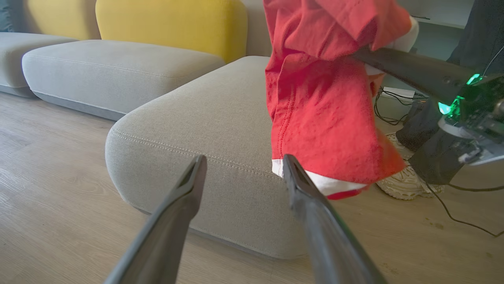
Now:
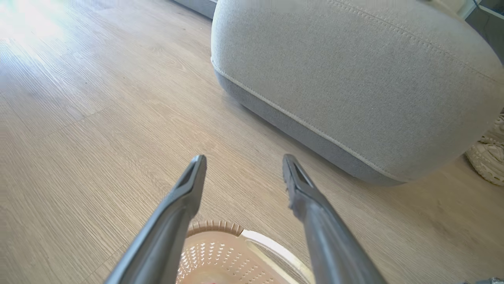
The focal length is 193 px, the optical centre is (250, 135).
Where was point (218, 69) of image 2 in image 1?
[124, 199]
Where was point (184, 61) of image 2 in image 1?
[105, 182]
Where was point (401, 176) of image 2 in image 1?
[292, 255]
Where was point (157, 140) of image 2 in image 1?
out of view
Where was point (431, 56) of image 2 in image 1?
[255, 178]
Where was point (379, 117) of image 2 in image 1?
[248, 221]
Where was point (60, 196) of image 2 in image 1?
out of view
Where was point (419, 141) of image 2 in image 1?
[283, 233]
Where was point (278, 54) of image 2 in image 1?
[160, 188]
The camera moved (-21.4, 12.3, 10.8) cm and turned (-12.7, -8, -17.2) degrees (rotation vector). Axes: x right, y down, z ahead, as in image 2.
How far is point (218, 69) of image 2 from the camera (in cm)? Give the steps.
In image 1: (124, 199)
Lens distortion: small
Without the rotation = (124, 199) rotated by (12.7, 8, 17.2) degrees = (156, 120)
Disparity in x = 156 - 218 = -62 px
Pixels from centre = 156 - 250 = -94 px
Depth = (focal length * move right - pixels from centre * move ahead) / disparity = (193 * (-21.4) - (-94) * 10.8) / (-62) = (-4130.2 - (-1015.2)) / (-62) = -3115 / (-62) = 50.2 cm
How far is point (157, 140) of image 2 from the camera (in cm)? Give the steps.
In image 1: out of view, so can't triangulate
Estimated depth ≈ 45.7 cm
